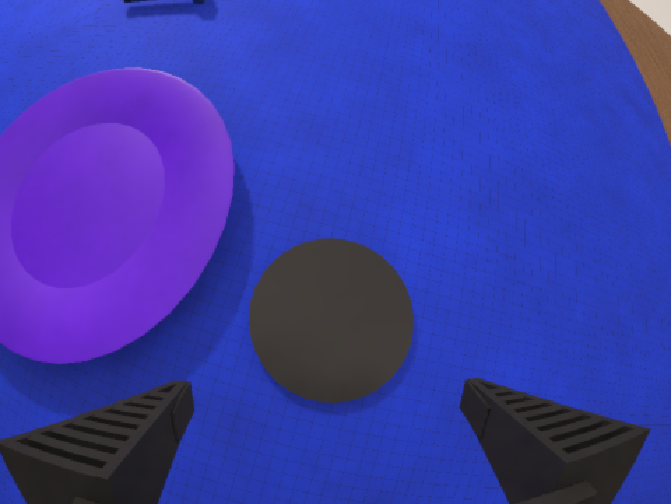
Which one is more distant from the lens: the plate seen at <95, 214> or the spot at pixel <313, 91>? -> The spot at pixel <313, 91>
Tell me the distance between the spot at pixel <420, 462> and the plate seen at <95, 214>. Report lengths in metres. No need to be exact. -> 0.26m
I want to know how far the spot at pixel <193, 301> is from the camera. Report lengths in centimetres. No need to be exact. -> 20cm
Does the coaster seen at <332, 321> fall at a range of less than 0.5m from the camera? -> Yes
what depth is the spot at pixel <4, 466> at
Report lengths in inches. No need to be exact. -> 5in
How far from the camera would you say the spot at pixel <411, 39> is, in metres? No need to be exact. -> 0.31m
